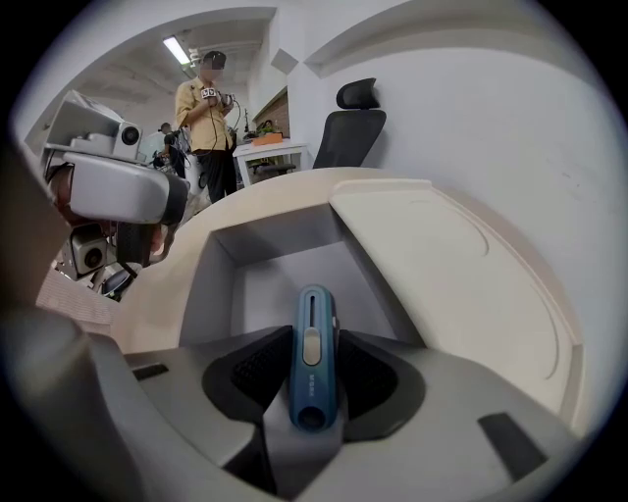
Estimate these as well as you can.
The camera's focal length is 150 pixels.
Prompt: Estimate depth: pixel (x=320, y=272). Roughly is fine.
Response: 0.16 m

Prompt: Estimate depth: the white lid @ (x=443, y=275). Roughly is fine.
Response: 0.07 m

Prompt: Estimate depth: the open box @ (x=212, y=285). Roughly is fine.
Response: 0.11 m

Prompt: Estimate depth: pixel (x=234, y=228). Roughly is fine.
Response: 0.13 m

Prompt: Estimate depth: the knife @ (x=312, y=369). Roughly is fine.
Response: 0.09 m

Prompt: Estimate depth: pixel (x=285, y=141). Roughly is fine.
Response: 1.11 m

